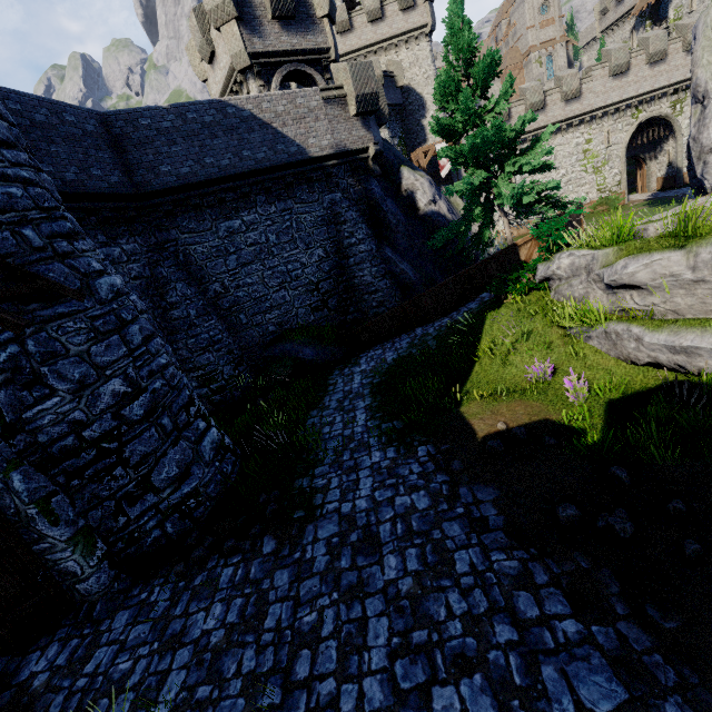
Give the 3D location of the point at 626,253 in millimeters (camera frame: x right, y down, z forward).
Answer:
(5784, -2197, 7602)

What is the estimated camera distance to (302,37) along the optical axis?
18.4 meters

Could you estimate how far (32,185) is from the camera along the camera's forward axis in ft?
22.1

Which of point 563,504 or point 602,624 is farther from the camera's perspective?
point 563,504

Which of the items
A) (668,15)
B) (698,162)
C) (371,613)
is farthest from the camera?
(668,15)

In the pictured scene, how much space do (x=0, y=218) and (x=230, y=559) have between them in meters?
7.01

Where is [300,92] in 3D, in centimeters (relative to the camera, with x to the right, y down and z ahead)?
(-227, -1084, 1467)

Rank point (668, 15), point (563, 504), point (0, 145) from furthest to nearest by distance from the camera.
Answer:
point (668, 15), point (0, 145), point (563, 504)

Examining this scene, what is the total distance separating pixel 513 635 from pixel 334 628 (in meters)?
2.16

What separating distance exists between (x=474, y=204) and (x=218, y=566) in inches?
594

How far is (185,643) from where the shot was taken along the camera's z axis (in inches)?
200

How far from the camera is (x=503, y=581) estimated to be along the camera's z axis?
4398 mm

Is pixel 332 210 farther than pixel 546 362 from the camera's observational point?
Yes

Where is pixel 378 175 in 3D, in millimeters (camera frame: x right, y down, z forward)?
(1097, -8696, 17125)

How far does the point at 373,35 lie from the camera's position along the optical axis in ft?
109

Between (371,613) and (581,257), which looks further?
(581,257)

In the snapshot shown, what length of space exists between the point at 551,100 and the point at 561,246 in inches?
1153

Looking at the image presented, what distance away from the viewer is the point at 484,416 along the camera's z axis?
7.95 m

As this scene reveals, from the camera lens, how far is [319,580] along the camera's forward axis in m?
5.28

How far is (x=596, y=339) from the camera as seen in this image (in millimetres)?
7918

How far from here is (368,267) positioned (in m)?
16.7

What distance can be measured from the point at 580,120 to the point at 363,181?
26483 millimetres

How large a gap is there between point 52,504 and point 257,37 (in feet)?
70.0
